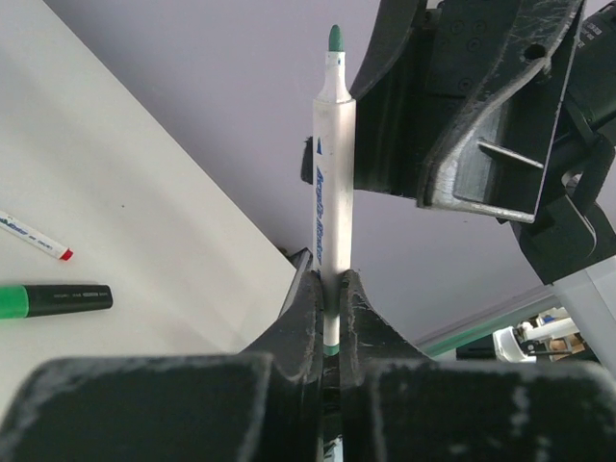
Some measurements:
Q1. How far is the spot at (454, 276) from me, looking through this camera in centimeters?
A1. 72.7 cm

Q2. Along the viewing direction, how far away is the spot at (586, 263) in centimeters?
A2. 27.5 cm

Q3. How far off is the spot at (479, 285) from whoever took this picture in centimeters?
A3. 72.7 cm

